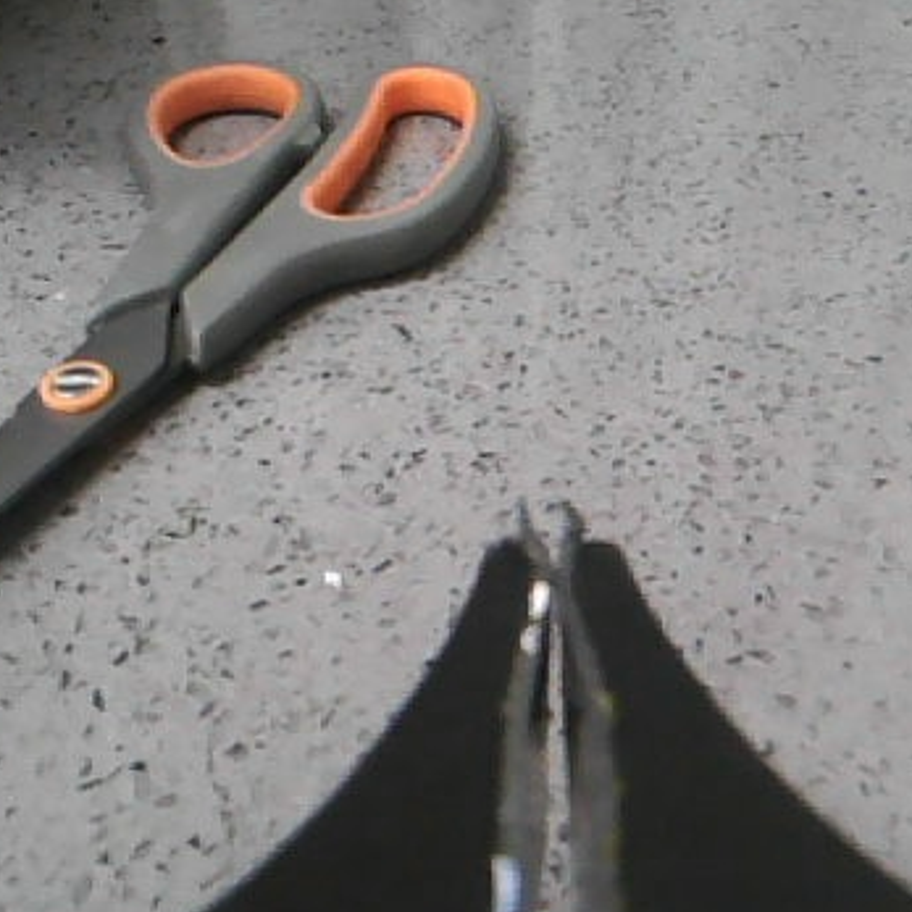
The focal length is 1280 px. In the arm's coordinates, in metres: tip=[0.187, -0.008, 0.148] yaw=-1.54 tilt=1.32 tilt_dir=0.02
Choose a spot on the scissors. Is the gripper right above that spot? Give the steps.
Scissors: pixel (208, 245)
Where the gripper would land: (568, 902)
Error right in the image ≈ -0.060 m
Error up in the image ≈ 0.113 m
Image right, in the arm's axes = (cos(yaw), sin(yaw)) = (cos(-1.54), sin(-1.54)) = (0.031, -1.000)
Image up, in the arm's axes = (-sin(yaw), cos(yaw)) = (1.000, 0.031)
Move = error right × image right + error up × image up = -0.060 × (0.031, -1.000) + 0.113 × (1.000, 0.031) = (0.111, 0.064) m
Target = tip + move = (0.187, -0.008) + (0.111, 0.064) = (0.298, 0.056) m
Distance to move = √(0.111² + 0.064²) = 0.128 m
Lined up (within 0.02 m)? 0.128 ≥ 0.02, so no
